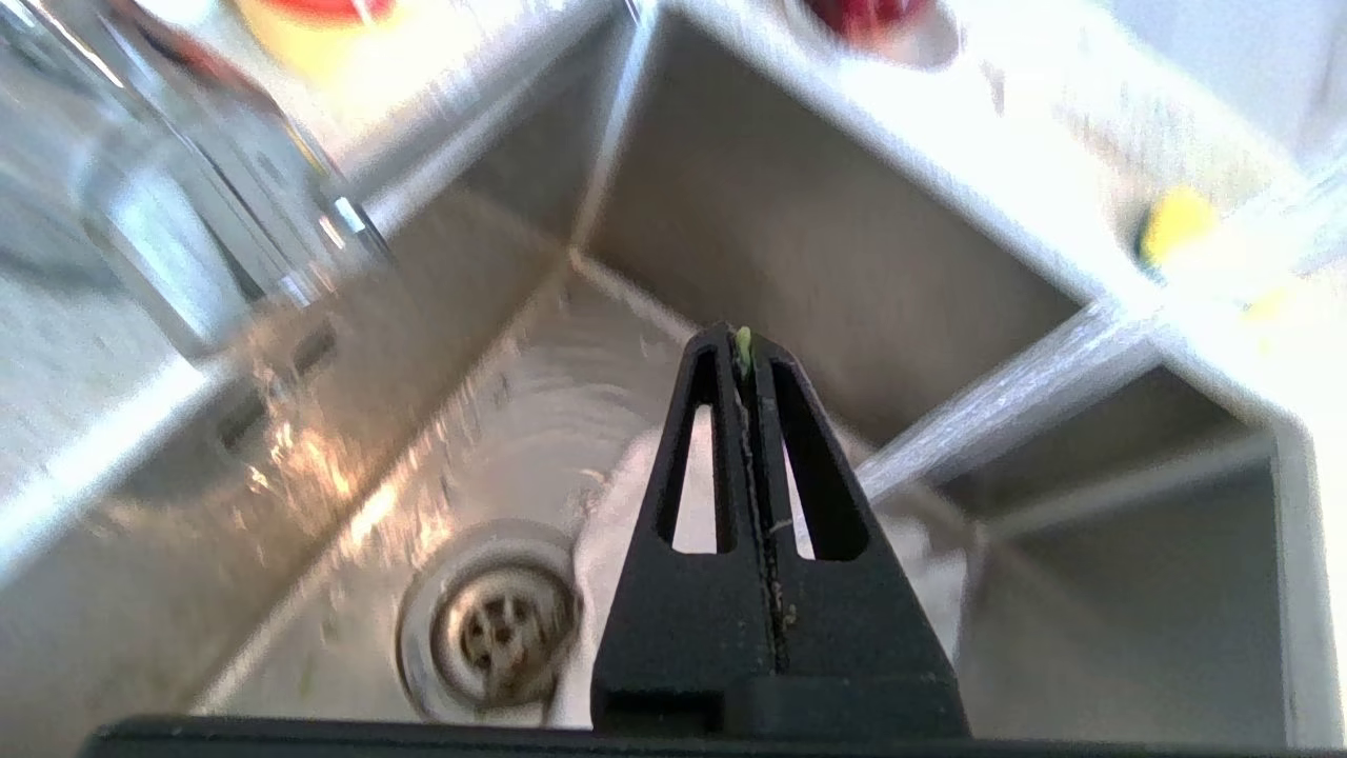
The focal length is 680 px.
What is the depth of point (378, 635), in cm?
39.1
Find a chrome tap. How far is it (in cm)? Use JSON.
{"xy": [165, 175], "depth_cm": 12.8}
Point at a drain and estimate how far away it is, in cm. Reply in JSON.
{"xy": [488, 609], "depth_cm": 41.4}
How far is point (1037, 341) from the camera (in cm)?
40.2
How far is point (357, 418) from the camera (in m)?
0.335
